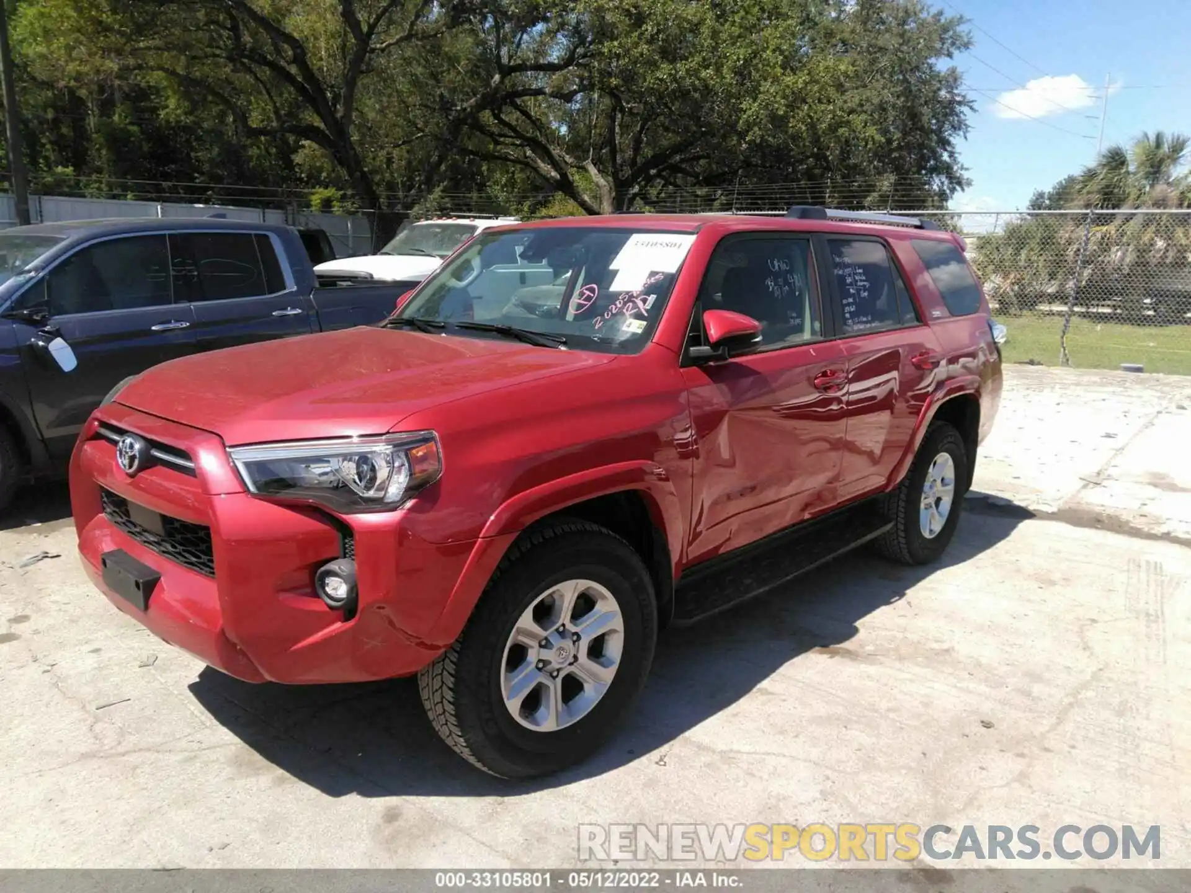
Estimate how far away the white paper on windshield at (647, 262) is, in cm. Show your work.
Opposite edges: (610, 290), (695, 235)
Physical size ≈ 41.7 cm
Size in the image = √((695 - 610)² + (290 - 235)²) = 101 px
Focal length ≈ 890 px
Distance = focal length · physical size / size in the image = 890 · 41.7 / 101 = 367.5 cm
